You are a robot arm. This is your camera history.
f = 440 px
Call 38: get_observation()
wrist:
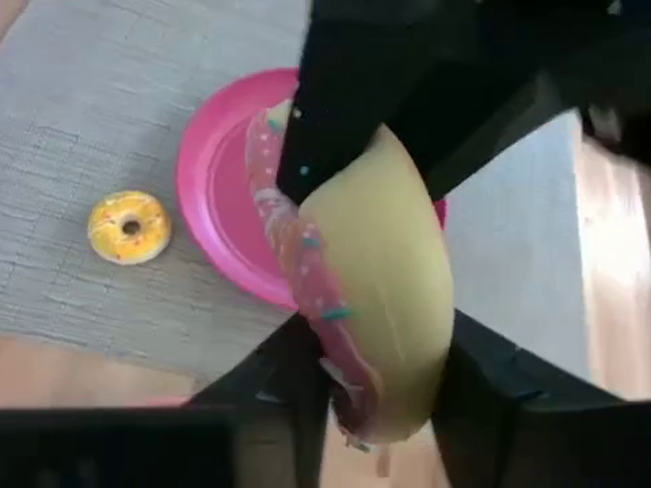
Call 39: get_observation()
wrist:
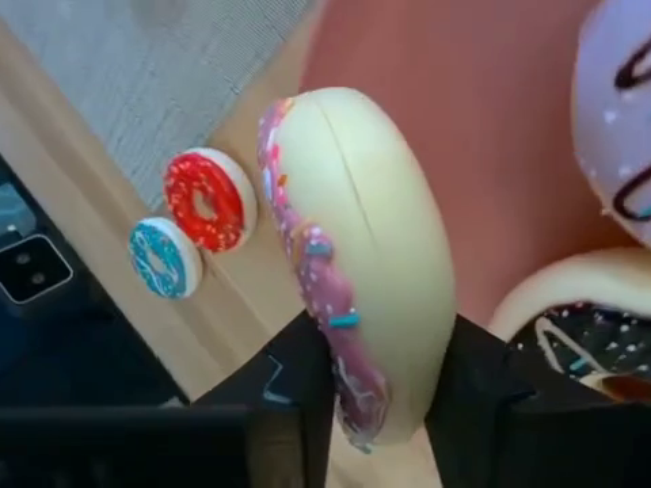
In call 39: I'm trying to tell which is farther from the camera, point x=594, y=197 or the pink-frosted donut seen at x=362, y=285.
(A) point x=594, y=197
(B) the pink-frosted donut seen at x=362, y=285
(A) point x=594, y=197
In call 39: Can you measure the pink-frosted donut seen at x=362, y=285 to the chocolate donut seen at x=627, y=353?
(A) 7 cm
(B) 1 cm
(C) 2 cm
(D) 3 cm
(A) 7 cm
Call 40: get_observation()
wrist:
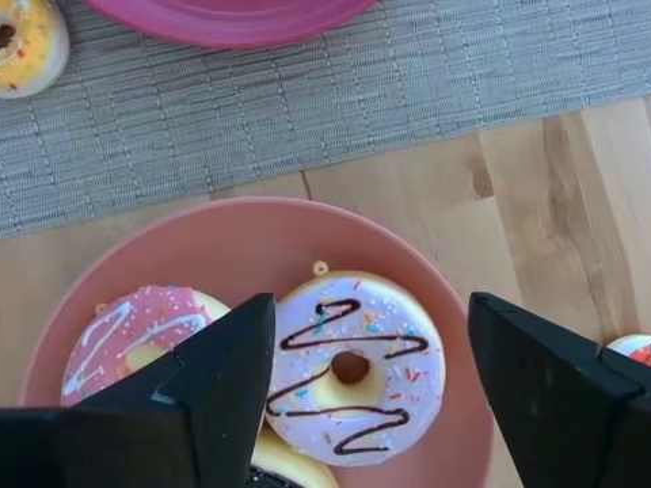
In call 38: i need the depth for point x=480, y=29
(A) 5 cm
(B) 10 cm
(B) 10 cm
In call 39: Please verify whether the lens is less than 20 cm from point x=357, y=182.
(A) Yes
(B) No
(A) Yes
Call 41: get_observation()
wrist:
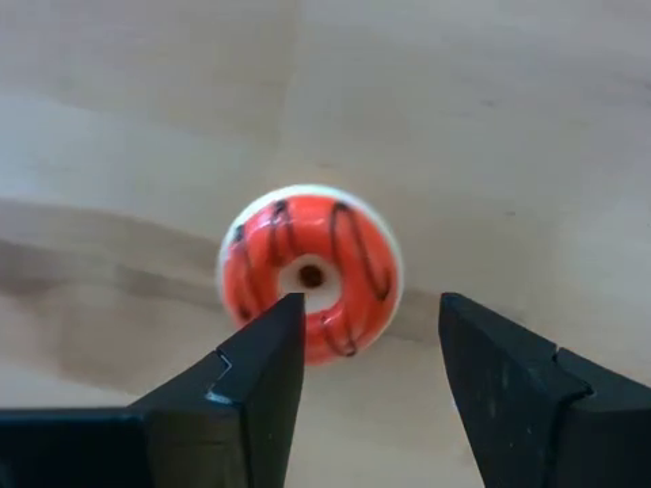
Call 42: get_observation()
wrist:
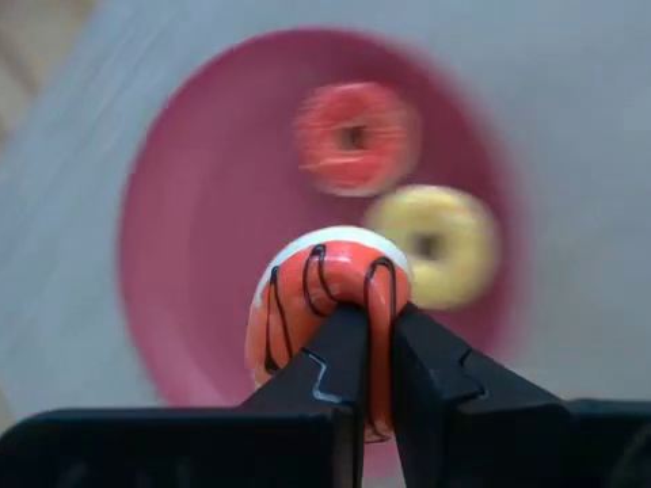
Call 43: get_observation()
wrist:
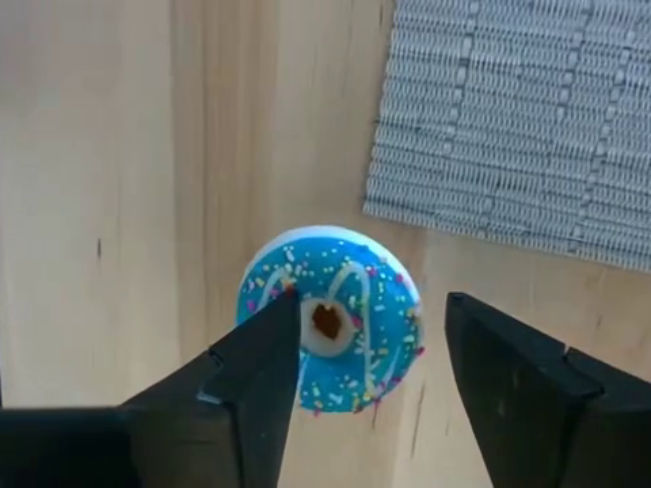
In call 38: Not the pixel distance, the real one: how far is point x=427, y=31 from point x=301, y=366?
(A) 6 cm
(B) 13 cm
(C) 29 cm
(A) 6 cm
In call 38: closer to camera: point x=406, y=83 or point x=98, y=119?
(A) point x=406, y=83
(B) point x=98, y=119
(A) point x=406, y=83
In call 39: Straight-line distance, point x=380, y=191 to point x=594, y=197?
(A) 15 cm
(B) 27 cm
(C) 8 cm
(C) 8 cm
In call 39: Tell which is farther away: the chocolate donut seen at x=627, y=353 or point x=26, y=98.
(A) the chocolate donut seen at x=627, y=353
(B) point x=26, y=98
(B) point x=26, y=98
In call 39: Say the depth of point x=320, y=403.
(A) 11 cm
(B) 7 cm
(B) 7 cm
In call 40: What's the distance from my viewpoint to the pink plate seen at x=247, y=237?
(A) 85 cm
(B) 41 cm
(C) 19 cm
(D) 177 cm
(C) 19 cm
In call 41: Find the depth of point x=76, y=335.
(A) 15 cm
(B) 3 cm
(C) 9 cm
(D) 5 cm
(A) 15 cm
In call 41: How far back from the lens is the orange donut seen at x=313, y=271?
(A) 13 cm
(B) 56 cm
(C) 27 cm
(A) 13 cm
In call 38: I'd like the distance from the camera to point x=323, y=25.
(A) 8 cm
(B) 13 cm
(A) 8 cm
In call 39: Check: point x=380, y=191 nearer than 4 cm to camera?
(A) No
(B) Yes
(A) No
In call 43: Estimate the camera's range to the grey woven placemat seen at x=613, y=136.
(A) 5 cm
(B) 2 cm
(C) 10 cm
(C) 10 cm
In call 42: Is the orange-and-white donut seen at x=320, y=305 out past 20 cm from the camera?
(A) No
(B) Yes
(A) No
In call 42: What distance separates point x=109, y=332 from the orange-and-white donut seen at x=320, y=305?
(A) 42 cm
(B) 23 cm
(B) 23 cm
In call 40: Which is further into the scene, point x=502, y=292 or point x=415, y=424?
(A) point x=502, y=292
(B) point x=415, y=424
(A) point x=502, y=292
